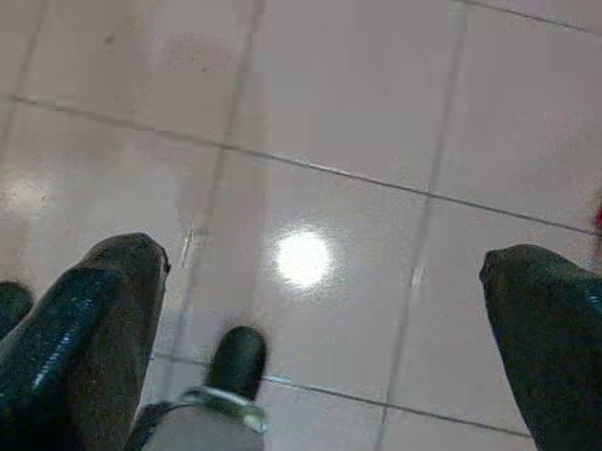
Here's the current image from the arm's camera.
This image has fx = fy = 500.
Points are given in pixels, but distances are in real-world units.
**Question:** Determine the distance from the point at <476, 135> to the point at <395, 396>. A rough figure will do. Reply in plain English.
**Answer:** distance from the point at <476, 135> to the point at <395, 396> is roughly 0.38m

**Question:** what is distance of the point at <235, 113> to the camera
A rough figure will do. Reply in plain English.
**Answer:** Seen from the camera, the point at <235, 113> lies at a depth of 0.67m.

**Question:** Can you tell how far the point at <63, 366> is from the camera? A rough figure will do. Reply in plain English.
**Answer:** The point at <63, 366> is at a depth of 0.06m.

